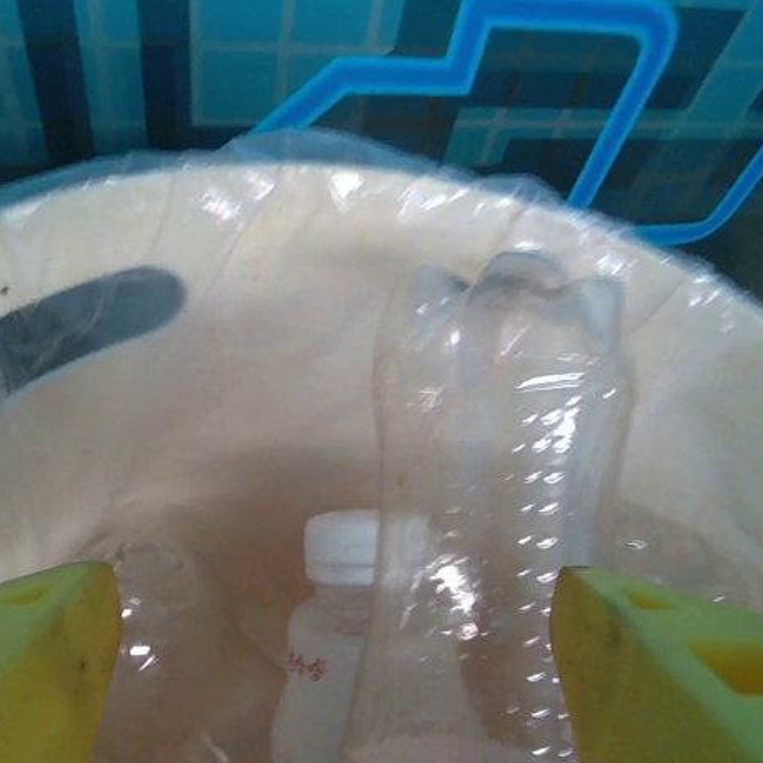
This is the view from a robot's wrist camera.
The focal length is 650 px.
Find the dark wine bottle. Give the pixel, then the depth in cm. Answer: No dark wine bottle visible
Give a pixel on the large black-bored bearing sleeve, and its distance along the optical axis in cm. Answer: Not in this picture
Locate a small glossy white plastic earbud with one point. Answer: Not in frame
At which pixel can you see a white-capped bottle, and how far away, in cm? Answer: [334, 630], 18.3 cm
